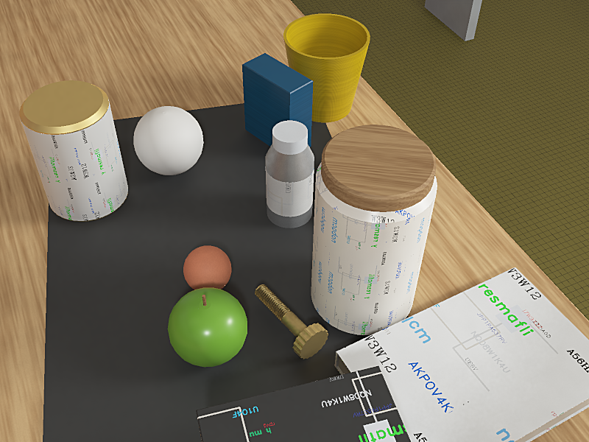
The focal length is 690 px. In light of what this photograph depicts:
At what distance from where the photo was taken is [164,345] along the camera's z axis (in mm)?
546

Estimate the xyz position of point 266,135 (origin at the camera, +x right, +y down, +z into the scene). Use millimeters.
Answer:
(-29, -88, 713)

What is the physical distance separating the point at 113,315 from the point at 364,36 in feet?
1.246

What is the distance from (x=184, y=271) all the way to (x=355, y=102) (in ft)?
1.035

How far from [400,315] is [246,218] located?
180mm

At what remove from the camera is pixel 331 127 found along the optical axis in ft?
2.442

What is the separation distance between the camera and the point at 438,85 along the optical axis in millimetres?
2243

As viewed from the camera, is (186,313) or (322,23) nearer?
(186,313)

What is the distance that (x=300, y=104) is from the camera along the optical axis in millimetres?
667

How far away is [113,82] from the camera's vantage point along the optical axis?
80.0 cm

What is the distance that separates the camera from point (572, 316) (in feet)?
1.875

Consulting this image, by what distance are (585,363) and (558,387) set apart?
0.033 meters

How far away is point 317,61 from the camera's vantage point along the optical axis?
0.680 m

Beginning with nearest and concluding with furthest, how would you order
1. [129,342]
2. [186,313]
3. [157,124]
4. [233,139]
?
1. [186,313]
2. [129,342]
3. [157,124]
4. [233,139]

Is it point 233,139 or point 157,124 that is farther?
point 233,139

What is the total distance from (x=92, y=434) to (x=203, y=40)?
0.530 metres

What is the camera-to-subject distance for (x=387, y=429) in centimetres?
41.6

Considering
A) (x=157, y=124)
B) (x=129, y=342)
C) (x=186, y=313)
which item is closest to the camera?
(x=186, y=313)

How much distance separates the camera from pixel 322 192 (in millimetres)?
475

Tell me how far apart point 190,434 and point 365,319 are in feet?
0.508

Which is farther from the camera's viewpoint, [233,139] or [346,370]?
[233,139]

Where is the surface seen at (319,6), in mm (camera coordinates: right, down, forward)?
(95, -805, 2595)

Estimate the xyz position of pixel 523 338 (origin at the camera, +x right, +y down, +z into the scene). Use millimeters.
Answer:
(175, 90, 530)
